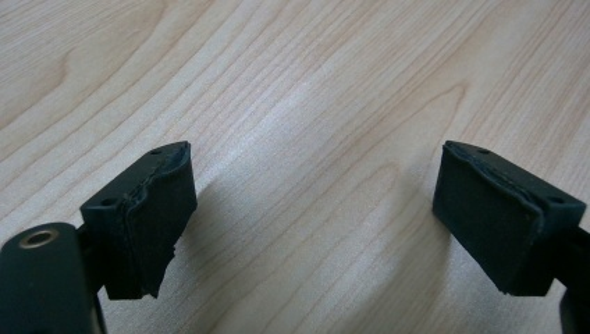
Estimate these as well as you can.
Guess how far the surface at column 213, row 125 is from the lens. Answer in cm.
11.4 cm or so.

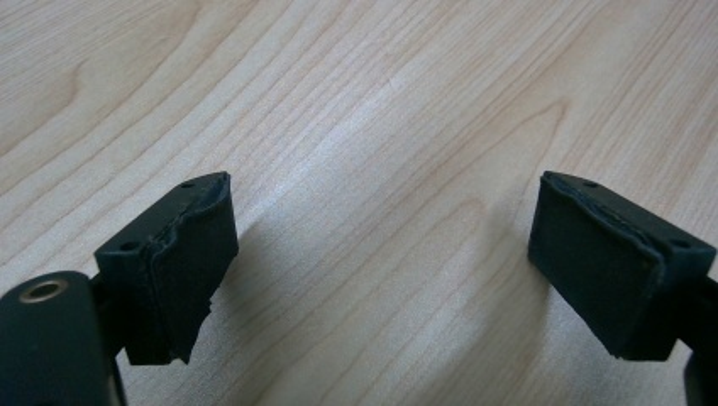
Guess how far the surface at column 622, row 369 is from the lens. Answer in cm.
9.0 cm or so.

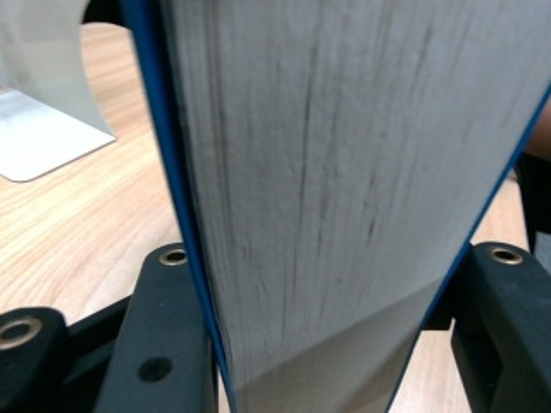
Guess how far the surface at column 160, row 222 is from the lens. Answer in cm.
25.6 cm or so.

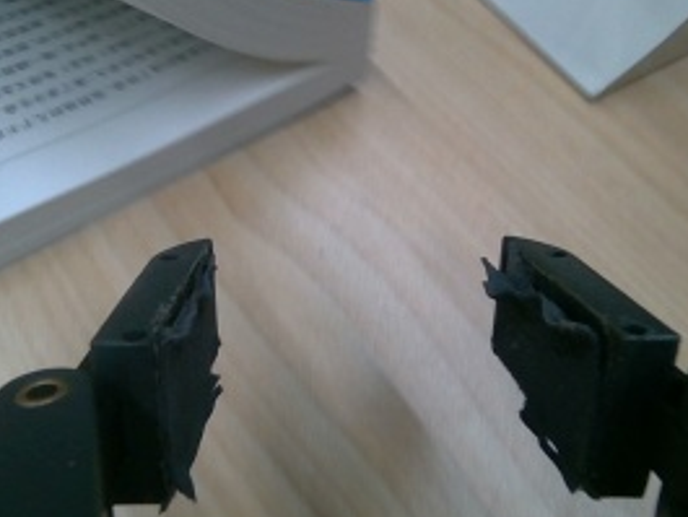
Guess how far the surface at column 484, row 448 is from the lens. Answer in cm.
13.0 cm or so.

